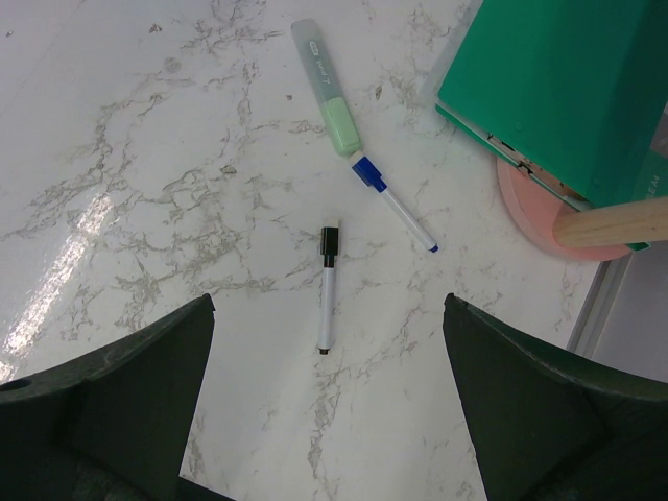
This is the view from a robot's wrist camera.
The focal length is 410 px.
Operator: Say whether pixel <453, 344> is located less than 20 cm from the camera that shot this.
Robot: Yes.
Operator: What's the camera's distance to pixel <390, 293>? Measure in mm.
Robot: 357 mm.
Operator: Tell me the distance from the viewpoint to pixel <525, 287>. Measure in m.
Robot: 0.386 m.
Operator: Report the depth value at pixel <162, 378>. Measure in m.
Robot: 0.106 m.
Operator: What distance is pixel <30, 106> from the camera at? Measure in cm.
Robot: 30.4 cm.
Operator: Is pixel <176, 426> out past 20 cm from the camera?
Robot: No.
